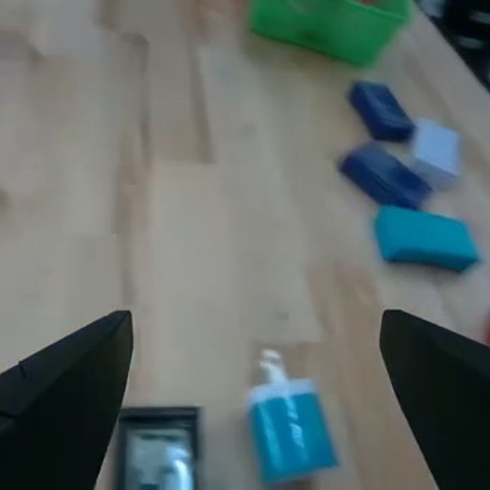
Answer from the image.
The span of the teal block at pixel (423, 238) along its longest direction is 6.4 centimeters.
